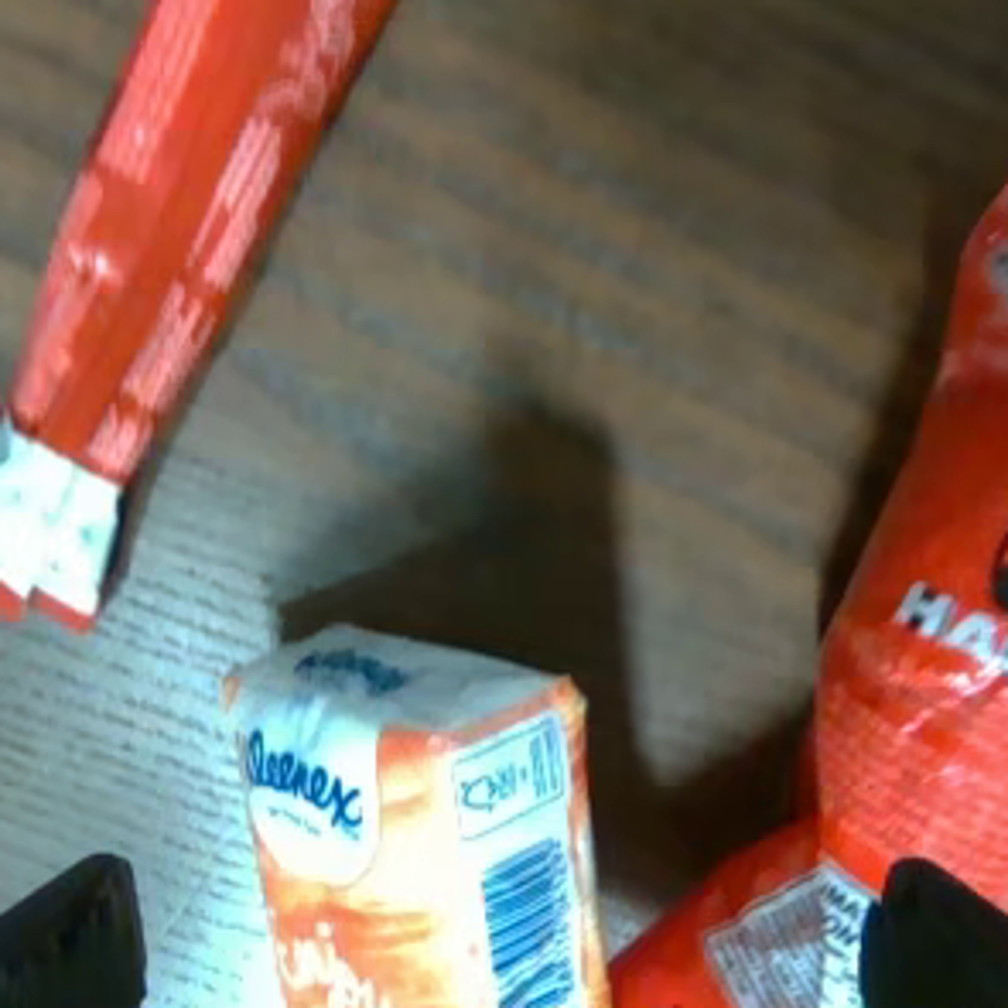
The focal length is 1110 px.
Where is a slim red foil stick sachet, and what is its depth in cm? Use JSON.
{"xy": [196, 223], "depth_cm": 15.5}
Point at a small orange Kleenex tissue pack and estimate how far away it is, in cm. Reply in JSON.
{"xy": [435, 907], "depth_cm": 13.3}
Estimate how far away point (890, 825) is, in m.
0.142
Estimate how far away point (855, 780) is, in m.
0.146
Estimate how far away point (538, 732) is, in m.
0.134
